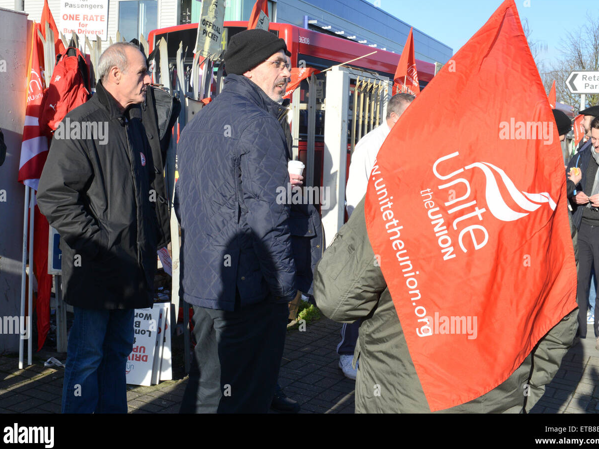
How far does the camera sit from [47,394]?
4306 mm

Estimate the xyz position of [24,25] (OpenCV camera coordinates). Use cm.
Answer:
(-233, -169, 513)

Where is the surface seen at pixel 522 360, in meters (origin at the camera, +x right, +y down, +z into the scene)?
(0.70, 0.42, 1.89)

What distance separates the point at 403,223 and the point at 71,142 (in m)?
1.96

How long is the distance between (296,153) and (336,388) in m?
2.57

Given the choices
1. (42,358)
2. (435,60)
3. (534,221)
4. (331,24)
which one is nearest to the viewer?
(534,221)

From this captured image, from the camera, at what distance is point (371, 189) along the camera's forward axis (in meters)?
1.89

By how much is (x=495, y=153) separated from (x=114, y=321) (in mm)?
2361

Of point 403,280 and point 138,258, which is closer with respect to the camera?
point 403,280

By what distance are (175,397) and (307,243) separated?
1.91 meters

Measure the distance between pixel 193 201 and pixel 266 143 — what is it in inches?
18.9

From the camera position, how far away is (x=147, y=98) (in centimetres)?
446

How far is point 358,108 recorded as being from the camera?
7313mm

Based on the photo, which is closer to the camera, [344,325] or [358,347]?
[358,347]

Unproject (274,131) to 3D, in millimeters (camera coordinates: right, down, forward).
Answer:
(-114, -423, 2747)

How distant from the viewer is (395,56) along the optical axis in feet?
43.6

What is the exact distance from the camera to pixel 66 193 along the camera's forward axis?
3.04 m

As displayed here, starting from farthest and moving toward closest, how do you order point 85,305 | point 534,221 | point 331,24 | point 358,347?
point 331,24, point 85,305, point 358,347, point 534,221

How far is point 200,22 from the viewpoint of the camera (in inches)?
228

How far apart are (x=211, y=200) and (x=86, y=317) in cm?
99

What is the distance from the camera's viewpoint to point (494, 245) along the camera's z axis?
69.4 inches

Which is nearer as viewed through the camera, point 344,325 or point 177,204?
point 177,204

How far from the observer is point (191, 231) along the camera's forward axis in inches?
115
